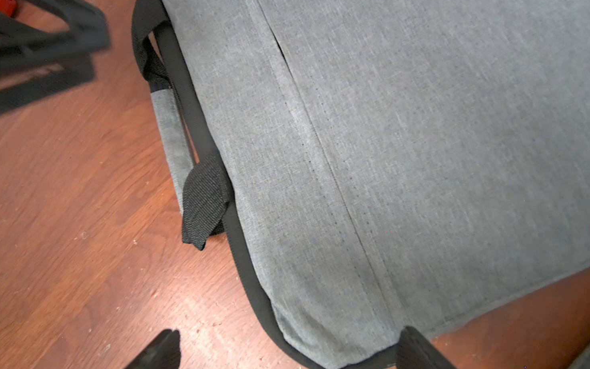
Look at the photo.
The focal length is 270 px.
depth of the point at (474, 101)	16.0 centimetres
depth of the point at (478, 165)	15.5 centimetres
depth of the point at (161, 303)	19.5 centimetres
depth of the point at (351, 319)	15.9 centimetres
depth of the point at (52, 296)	20.8 centimetres
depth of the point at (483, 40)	16.6 centimetres
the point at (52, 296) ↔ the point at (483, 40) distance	34.9 centimetres
